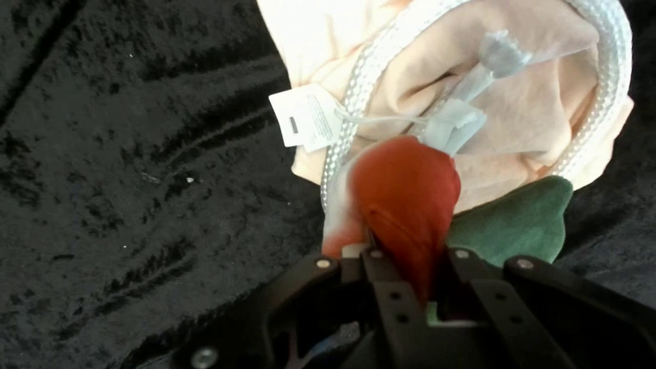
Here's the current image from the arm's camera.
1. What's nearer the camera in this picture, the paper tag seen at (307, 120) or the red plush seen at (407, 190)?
The red plush
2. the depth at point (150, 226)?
11.5 inches
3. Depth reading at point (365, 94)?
7.5 inches
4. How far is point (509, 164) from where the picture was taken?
9.3 inches
